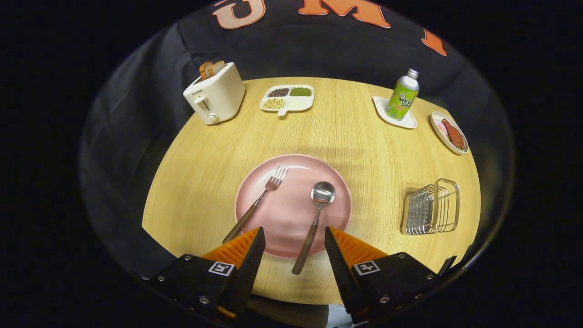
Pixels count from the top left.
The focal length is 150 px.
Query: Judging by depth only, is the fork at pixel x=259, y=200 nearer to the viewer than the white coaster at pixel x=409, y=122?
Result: Yes
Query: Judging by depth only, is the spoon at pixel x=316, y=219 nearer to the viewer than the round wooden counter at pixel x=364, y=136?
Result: Yes
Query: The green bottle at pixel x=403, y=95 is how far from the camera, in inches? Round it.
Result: 10 in
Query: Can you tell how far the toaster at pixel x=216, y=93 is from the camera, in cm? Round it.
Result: 30 cm
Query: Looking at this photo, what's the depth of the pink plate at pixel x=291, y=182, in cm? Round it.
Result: 29 cm
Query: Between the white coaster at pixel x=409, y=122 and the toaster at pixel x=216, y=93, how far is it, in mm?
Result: 554 mm
